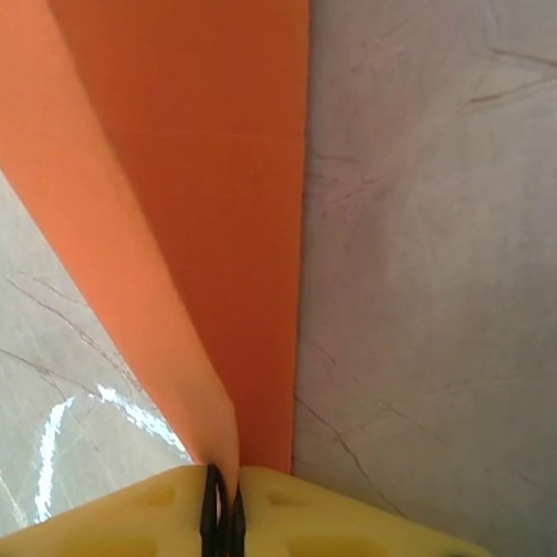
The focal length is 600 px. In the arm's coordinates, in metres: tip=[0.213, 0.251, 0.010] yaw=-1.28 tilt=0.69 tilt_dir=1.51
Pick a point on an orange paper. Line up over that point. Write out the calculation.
Orange paper: at (118, 45)
Spot straight below the gripper: (236, 485)
Error right in the picture ≈ -0.016 m
Error up in the picture ≈ 0.068 m
Picture right, in the arm's axes = (cos(yaw), sin(yaw)) = (cos(-1.28), sin(-1.28)) = (0.287, -0.958)
Picture up, in the arm's axes = (-sin(yaw), cos(yaw)) = (0.958, 0.287)
Move = error right × picture right + error up × picture up = -0.016 × (0.287, -0.958) + 0.068 × (0.958, 0.287) = (0.061, 0.035) m
New position = tip + move = (0.213, 0.251) + (0.061, 0.035) = (0.274, 0.286) m
Distance to move = √(0.061² + 0.035²) = 0.070 m
Lined up already (within 0.02 m)? 0.070 ≥ 0.02, so no
